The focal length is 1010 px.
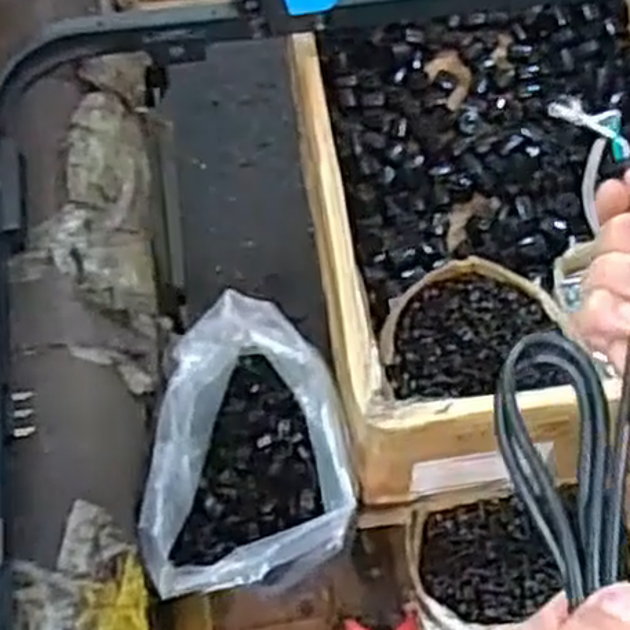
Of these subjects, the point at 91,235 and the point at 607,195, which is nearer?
the point at 607,195

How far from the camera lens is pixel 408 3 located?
3.142ft

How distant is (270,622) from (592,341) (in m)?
0.434

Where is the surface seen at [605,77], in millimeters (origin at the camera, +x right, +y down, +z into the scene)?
(272, -221, 911)

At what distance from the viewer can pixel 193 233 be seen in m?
0.917

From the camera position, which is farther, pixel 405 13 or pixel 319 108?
pixel 405 13

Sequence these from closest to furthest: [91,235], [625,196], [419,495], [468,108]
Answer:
1. [625,196]
2. [91,235]
3. [419,495]
4. [468,108]

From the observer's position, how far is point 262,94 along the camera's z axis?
1.005 meters

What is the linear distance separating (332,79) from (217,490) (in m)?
0.403

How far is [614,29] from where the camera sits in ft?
3.114

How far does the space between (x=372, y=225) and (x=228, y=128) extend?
0.653 ft

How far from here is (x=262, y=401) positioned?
29.98 inches

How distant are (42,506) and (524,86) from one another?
1.927 ft

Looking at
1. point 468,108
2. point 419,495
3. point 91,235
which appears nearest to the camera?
point 91,235

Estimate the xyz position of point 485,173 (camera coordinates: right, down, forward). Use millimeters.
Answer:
(156, -129, 907)

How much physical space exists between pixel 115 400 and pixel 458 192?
1.252 feet

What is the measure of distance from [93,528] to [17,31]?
37.9 cm

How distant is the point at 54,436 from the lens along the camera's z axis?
2.092 ft

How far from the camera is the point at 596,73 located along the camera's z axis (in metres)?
0.919

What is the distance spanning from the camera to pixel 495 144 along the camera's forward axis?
920mm

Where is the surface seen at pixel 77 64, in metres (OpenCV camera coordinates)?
(-0.174, -0.185, 0.750)

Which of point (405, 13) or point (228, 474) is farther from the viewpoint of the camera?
point (405, 13)

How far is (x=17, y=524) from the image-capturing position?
1.996ft
